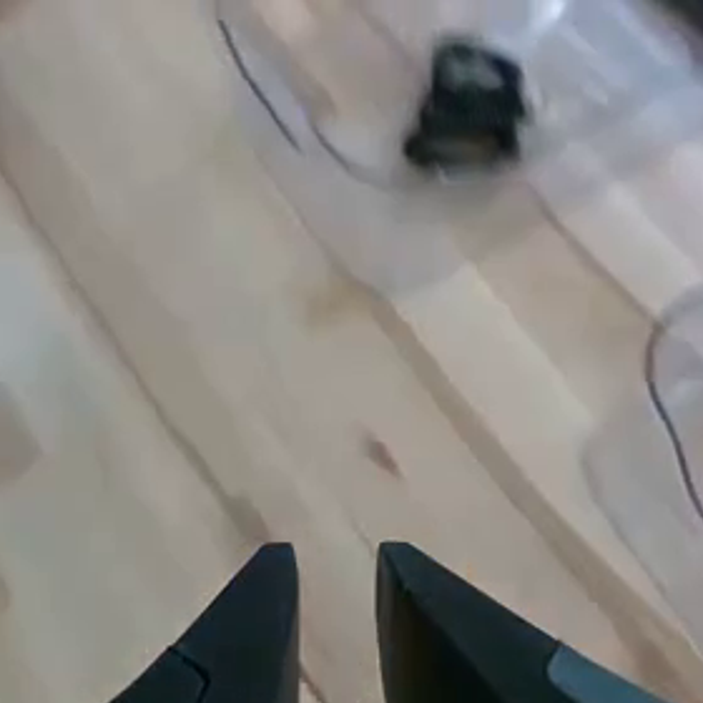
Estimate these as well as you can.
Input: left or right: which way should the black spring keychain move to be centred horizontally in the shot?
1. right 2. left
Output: 2
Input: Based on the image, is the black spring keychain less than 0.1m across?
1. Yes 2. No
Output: 1
